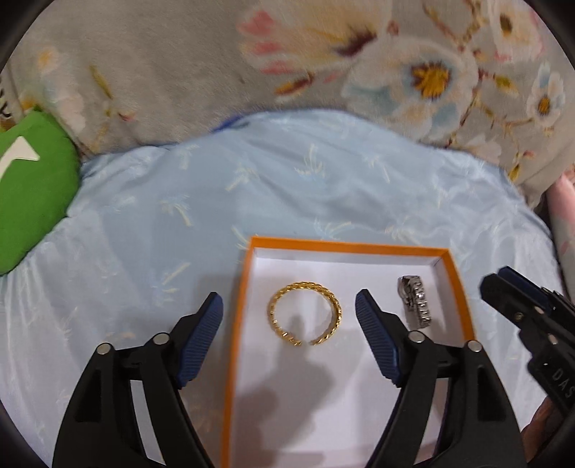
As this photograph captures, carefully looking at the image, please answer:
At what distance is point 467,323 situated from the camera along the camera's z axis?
14.2 centimetres

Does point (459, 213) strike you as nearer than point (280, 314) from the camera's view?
No

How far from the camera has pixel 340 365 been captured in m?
0.151

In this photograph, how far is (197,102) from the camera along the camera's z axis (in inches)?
10.14

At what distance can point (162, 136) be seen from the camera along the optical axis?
29.1cm

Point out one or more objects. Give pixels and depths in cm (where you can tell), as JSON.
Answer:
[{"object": "floral grey blanket", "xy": [252, 54], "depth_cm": 20.4}, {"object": "green pillow", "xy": [32, 191]}, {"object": "silver watch", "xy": [416, 301], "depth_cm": 17.2}, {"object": "gold open bangle", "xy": [304, 312]}, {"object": "light blue cloth", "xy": [288, 187], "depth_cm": 24.9}, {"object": "orange-rimmed box", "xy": [345, 247], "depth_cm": 19.3}]

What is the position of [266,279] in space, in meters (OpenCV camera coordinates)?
(-0.019, 0.042, 0.196)

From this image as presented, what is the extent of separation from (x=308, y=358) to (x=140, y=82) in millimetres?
383

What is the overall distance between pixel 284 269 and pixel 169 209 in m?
0.147

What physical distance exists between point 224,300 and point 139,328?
86mm

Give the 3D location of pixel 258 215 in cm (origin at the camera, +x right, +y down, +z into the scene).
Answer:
(-3.0, -1.9, 23.5)

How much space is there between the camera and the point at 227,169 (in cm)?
26.2

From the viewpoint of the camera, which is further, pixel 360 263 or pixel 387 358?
pixel 360 263

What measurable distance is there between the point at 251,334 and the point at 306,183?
0.560 feet

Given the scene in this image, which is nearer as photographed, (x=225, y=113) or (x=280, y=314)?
(x=280, y=314)

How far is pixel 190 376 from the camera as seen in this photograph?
0.064 metres

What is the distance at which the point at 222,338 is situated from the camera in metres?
0.159

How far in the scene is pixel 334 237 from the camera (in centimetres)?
23.2
